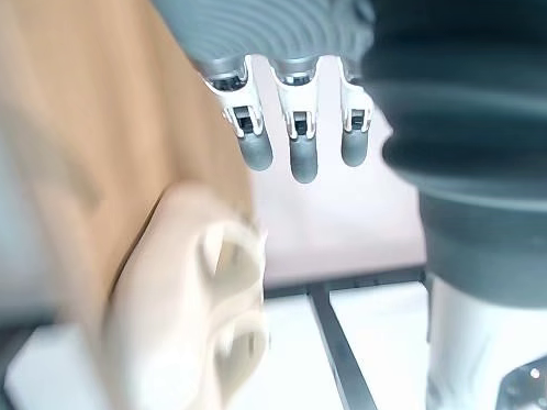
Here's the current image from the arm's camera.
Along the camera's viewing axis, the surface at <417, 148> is 0.060 m out.
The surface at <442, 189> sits 0.058 m from the camera.
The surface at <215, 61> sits 0.089 m from the camera.
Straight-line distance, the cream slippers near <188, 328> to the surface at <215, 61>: 0.120 m.
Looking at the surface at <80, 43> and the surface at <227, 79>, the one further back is the surface at <80, 43>.
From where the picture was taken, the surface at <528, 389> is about 0.074 m away.
